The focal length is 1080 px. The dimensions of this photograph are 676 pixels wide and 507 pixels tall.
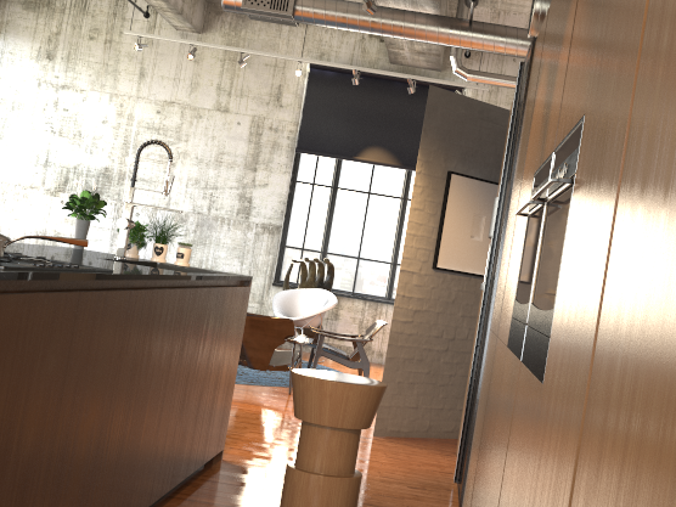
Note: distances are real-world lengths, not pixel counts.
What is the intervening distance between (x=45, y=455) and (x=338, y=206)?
43.3 ft

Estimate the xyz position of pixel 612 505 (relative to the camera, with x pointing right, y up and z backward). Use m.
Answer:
(0.45, -0.41, -1.74)

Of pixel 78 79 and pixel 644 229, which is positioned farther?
pixel 78 79

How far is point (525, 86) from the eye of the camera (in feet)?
21.7

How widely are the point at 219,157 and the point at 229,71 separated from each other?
4.50ft

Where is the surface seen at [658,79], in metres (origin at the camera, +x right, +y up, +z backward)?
(0.59, 0.32, -1.93)

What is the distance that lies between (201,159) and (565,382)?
1491cm

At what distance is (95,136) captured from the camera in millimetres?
17306

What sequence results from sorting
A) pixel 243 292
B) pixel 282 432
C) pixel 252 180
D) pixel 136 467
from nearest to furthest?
pixel 136 467, pixel 243 292, pixel 282 432, pixel 252 180

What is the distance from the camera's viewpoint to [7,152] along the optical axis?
1743 centimetres

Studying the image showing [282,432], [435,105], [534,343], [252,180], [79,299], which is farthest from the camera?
[252,180]

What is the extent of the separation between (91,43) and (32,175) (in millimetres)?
2286

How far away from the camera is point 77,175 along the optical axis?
17314 mm

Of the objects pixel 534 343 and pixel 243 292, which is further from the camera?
pixel 243 292

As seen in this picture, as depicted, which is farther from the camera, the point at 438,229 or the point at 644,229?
the point at 438,229

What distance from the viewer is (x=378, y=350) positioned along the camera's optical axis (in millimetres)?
16779

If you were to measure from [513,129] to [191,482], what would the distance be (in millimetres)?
3163

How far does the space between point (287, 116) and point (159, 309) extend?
477 inches

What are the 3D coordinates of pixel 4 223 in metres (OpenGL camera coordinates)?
(-5.21, 0.48, -17.42)

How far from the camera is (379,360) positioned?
16780 mm

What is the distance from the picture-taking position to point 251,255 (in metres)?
17.0

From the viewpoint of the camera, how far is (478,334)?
741 centimetres

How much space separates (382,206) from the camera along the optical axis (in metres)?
16.9
